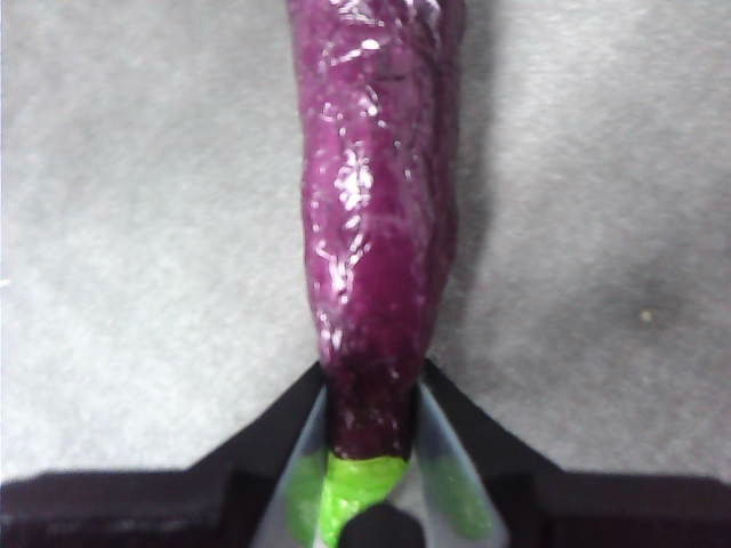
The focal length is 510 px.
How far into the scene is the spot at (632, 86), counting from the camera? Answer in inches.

5.0 inches

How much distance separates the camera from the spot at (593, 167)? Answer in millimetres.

127 millimetres

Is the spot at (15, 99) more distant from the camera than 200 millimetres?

No

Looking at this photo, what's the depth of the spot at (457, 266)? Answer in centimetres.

13.1 centimetres

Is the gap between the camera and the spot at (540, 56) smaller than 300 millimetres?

Yes

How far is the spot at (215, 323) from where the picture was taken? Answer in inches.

5.5 inches

